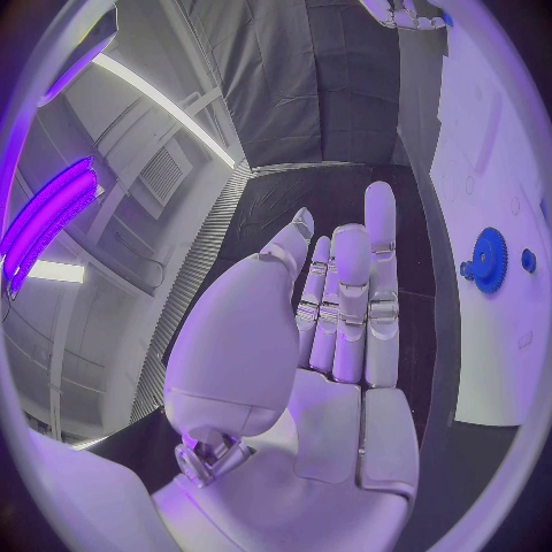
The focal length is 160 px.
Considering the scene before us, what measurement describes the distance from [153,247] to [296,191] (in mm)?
1470

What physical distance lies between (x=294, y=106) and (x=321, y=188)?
54.6 cm

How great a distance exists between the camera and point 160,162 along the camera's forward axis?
3.907 ft

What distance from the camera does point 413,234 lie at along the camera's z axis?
71.9 cm

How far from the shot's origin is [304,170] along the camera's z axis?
117.8 cm

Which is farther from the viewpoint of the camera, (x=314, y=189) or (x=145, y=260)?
(x=145, y=260)

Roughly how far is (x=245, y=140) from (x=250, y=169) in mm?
307

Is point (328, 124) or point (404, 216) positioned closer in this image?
point (404, 216)

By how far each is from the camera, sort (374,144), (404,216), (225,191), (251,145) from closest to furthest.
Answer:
1. (404,216)
2. (374,144)
3. (251,145)
4. (225,191)

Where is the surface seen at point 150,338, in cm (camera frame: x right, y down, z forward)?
(-111.7, 42.8, 104.0)

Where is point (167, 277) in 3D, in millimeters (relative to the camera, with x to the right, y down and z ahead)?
(-1022, 2, 1217)

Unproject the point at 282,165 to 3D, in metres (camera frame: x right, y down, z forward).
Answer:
(0.036, -0.825, 1.285)

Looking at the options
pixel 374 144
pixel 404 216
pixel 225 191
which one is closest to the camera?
pixel 404 216

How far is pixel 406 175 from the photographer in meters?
0.891

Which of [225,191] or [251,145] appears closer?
[251,145]

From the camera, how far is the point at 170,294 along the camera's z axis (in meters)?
1.131

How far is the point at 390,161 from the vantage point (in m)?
0.968

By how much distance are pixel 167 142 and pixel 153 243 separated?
2.943 ft

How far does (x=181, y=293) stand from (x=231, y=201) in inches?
30.72

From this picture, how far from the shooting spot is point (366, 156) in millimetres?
1031

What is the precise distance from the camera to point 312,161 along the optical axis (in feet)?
3.901

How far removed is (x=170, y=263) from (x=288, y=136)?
1389 mm

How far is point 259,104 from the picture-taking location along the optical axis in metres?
0.922
